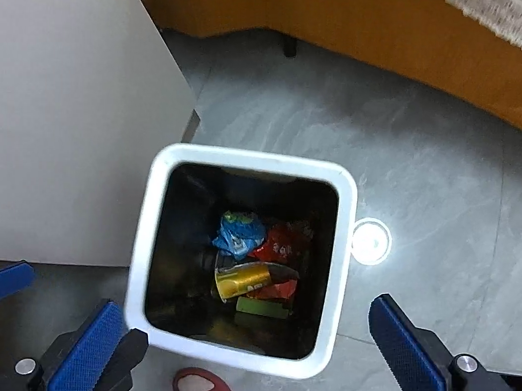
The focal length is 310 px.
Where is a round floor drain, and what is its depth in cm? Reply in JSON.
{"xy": [370, 242], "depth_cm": 55.3}
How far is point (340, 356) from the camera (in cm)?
52.5
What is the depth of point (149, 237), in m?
0.300
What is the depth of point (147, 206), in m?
0.303
